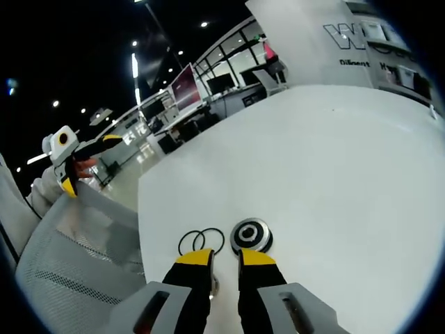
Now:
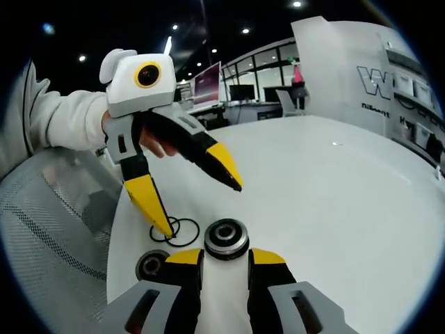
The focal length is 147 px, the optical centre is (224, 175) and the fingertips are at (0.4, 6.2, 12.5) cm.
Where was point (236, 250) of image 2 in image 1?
[262, 247]
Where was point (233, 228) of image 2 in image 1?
[254, 227]
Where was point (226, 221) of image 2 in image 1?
[246, 222]
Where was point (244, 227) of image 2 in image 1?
[263, 223]
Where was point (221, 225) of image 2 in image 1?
[243, 227]
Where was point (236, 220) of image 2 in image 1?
[255, 219]
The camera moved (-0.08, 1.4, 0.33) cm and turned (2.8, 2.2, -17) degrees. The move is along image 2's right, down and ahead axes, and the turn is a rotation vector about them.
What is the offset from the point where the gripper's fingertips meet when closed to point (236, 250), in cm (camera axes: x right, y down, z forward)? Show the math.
Match in image 1: (262, 247)
Lens distortion: too large to triangulate
Estimated depth ~ 11.8 cm
Right of the camera ~ 1.1 cm
Down from the camera ~ 6.6 cm
From the fingertips = (right, down, depth) - fingertips = (1.1, 6.6, 11.8) - (0.4, 6.2, 12.5) = (0.7, 0.4, -0.7) cm
Between the fingers? yes
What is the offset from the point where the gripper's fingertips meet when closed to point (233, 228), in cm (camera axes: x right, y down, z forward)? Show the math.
Match in image 1: (254, 227)
Lens distortion: small
Corrected for the turn = (254, 227) rotated by (-2.8, -2.2, 17) degrees = (231, 241)
Disparity in y = 241 - 228 = 13 px
Pixels from centre = 241 - 175 = 66 px
Depth = (focal length * move down - pixels from centre * move ahead) / disparity = (147 * 1.4 - 66 * 0.33) / 13 = (205.8 - 21.78) / 13 = 184.02 / 13 = 14.2 cm
Right of the camera ~ 0.9 cm
Down from the camera ~ 5.3 cm
From the fingertips = (right, down, depth) - fingertips = (0.9, 5.3, 14.2) - (0.4, 6.2, 12.5) = (0.5, -0.9, 1.7) cm
Between the fingers? no
